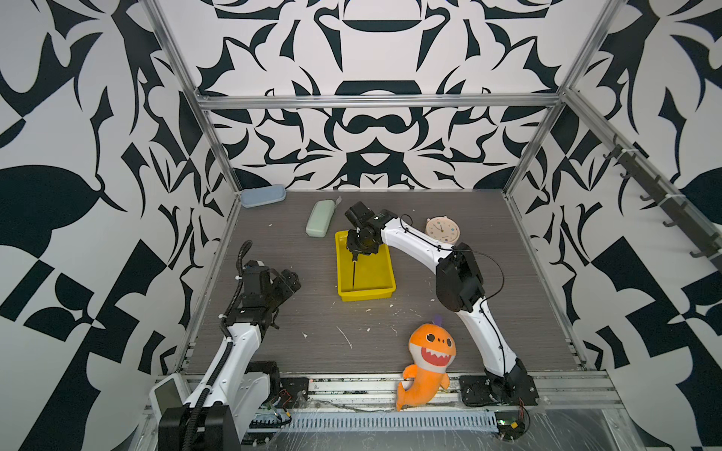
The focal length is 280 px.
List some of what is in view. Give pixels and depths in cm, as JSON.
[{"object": "green zippered case", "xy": [319, 221], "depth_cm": 108.5}, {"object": "orange shark plush toy", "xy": [431, 344], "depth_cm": 75.1}]
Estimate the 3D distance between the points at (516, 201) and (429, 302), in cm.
66.7
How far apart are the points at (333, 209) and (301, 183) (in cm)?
22.9
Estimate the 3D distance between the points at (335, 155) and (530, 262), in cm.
82.9
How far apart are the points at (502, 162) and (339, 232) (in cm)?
73.5
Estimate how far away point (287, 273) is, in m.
0.80
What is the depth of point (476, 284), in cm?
62.0
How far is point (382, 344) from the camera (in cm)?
83.6
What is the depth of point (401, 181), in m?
1.25
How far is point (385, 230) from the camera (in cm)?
70.0
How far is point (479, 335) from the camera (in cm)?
62.9
